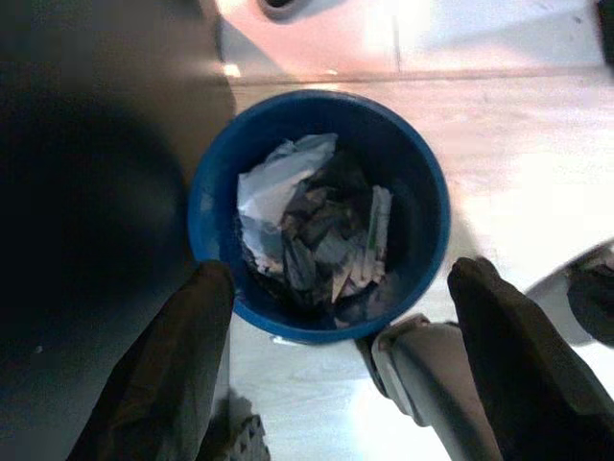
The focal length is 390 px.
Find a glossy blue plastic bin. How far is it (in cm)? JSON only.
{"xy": [397, 160], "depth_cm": 50.5}
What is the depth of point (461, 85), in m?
0.735
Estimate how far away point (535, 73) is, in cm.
74.3
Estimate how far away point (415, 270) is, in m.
0.455
